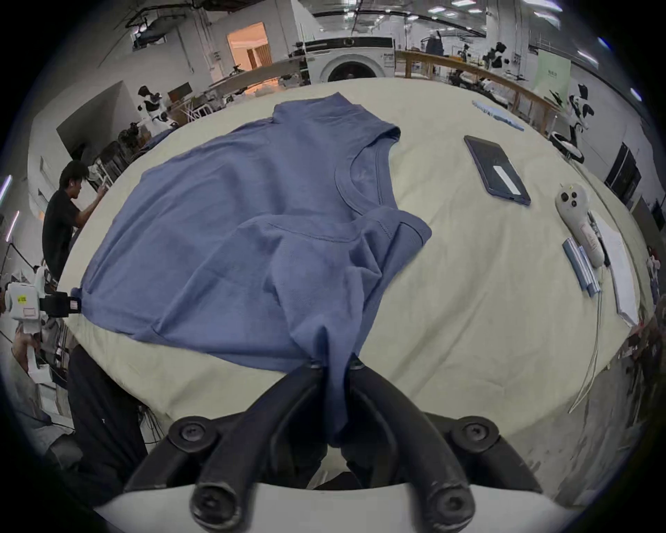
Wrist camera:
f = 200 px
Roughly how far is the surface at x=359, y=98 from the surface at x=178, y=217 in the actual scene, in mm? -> Measured in 3D, the distance from the surface at x=359, y=98 to the surface at x=178, y=217 is 526 mm.
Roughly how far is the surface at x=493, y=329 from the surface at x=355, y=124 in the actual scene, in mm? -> Measured in 3D, the distance from the surface at x=493, y=329 to the surface at x=355, y=124 is 363 mm.
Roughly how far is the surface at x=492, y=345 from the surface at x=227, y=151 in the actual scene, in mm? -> Measured in 3D, the distance from the surface at x=492, y=345 to the surface at x=227, y=151 is 476 mm.
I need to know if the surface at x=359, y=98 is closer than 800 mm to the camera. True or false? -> true
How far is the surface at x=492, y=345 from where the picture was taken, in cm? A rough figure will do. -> The surface at x=492, y=345 sits 11 cm from the camera.
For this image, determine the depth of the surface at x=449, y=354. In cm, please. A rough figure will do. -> The z-distance from the camera to the surface at x=449, y=354 is 12 cm.
